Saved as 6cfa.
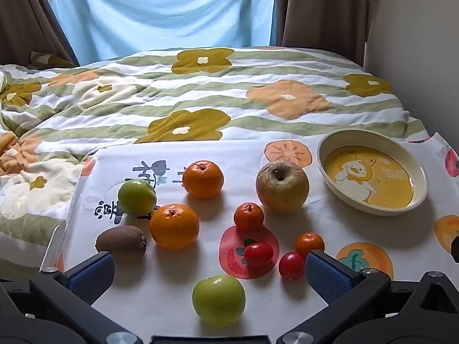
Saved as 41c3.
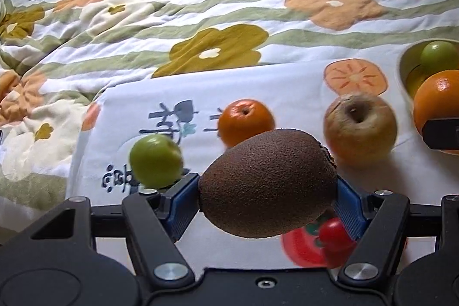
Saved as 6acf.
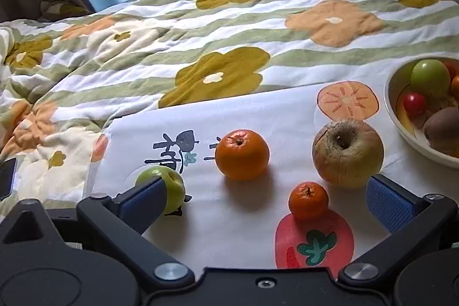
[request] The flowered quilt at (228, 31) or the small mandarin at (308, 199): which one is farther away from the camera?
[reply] The flowered quilt.
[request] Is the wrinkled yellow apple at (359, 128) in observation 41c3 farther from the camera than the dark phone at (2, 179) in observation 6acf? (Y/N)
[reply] N.
